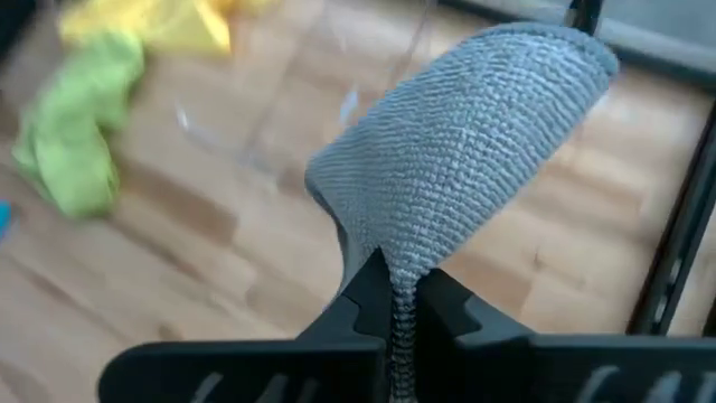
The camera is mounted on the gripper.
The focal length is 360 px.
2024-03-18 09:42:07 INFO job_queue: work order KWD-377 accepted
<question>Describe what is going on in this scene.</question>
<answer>A black gripper is holding a grey textured cloth above a wooden surface. Blurry green and yellow items, which look like cloths, lie toward the upper left, and part of a black frame is visible on the right.</answer>
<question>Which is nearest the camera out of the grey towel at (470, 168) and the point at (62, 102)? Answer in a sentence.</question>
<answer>That's the grey towel at (470, 168).</answer>
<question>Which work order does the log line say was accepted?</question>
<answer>KWD-377</answer>
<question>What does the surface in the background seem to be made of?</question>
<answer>Light brown wood</answer>
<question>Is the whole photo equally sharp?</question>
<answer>No, the item nearest the camera is fairly sharp while the background is blurry.</answer>
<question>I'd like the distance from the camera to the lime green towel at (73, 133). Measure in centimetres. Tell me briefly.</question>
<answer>Depth: 43.8 cm.</answer>
